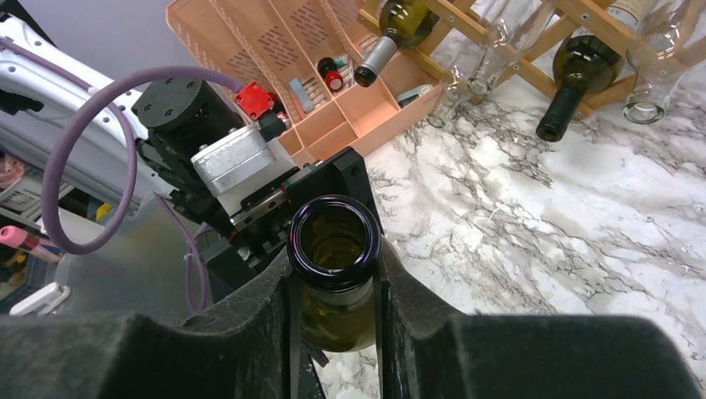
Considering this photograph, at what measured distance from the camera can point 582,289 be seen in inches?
14.85

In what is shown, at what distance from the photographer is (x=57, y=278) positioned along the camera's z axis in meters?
0.861

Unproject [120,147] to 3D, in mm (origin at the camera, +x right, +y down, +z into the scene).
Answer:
(-256, -59, 390)

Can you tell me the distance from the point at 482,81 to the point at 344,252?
0.329 m

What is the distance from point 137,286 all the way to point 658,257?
2.699 feet

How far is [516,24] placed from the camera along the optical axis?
0.403 metres

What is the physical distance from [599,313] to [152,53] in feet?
2.732

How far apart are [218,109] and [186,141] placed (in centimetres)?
3.4

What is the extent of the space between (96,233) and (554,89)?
0.997m

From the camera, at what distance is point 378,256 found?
120 mm

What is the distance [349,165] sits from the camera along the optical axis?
0.260 metres

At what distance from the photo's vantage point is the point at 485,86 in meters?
0.395

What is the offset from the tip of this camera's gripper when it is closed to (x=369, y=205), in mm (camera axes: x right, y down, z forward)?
(17, -16, 138)

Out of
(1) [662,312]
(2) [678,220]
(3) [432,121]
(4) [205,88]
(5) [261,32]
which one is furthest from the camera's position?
(5) [261,32]

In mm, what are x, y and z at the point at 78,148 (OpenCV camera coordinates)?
(-575, -111, 743)

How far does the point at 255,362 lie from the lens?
0.063m

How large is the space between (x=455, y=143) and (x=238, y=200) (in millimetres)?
392

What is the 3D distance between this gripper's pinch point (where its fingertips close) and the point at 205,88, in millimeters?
184

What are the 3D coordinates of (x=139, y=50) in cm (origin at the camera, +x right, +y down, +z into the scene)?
(-41.7, -29.3, 69.1)

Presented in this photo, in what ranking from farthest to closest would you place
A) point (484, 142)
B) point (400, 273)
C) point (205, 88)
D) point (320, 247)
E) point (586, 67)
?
point (484, 142)
point (586, 67)
point (205, 88)
point (320, 247)
point (400, 273)

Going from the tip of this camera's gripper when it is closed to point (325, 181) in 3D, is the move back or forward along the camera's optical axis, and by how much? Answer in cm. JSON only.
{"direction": "forward", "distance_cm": 12.0}

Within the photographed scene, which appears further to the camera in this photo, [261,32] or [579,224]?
[261,32]

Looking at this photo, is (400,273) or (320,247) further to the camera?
(320,247)

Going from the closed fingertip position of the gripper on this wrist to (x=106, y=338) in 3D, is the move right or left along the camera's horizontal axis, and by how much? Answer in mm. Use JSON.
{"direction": "left", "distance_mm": 18}

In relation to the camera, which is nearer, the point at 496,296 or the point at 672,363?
the point at 672,363

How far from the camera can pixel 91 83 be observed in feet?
1.140

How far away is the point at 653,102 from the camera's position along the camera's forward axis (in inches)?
11.60
